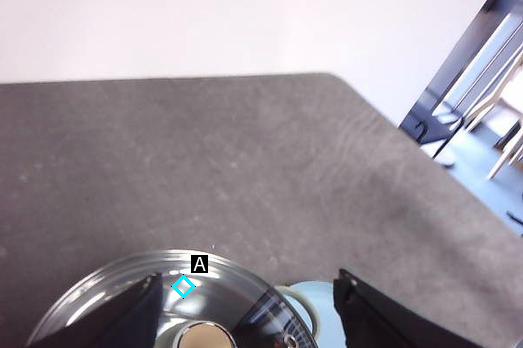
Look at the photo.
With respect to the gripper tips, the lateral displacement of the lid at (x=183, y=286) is 2.5 inches to the left.
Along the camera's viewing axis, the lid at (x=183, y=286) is 15.0 inches out.
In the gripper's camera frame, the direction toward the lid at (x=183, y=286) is down.
